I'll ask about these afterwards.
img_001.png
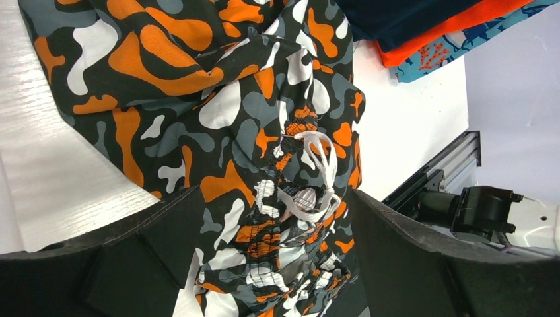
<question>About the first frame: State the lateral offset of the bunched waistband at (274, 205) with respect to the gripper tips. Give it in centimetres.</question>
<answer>left: 0.4 cm</answer>
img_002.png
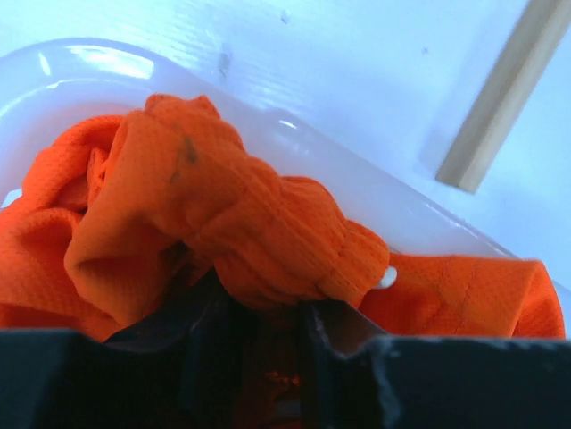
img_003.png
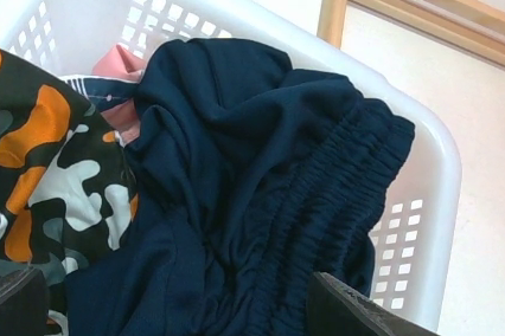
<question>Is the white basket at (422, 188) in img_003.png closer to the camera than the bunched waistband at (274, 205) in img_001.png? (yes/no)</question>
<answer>no</answer>
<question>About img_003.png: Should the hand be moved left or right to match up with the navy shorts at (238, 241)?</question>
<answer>right</answer>
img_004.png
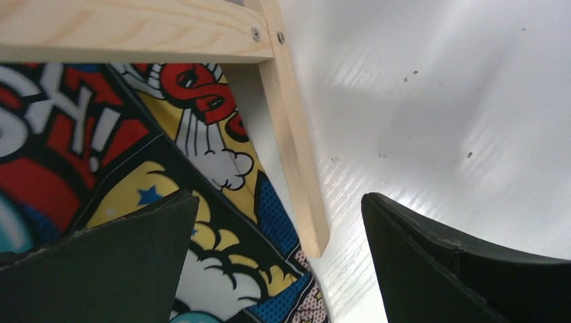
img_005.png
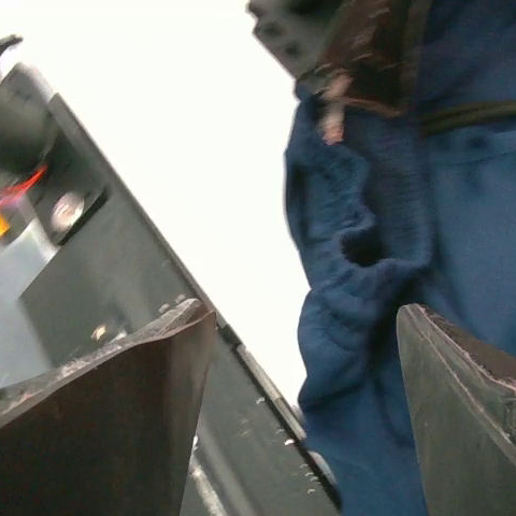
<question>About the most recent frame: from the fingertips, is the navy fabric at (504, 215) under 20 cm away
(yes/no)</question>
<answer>yes</answer>
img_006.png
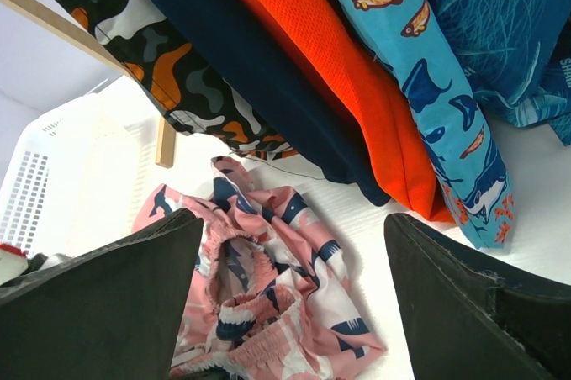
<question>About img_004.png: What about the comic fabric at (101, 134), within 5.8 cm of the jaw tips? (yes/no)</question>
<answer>no</answer>
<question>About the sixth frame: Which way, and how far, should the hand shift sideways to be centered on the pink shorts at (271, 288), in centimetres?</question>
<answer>left: 2.2 cm</answer>
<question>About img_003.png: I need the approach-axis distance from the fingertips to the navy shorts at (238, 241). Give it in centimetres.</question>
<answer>approximately 6.8 cm</answer>
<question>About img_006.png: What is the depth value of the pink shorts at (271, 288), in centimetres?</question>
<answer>approximately 34.3 cm</answer>
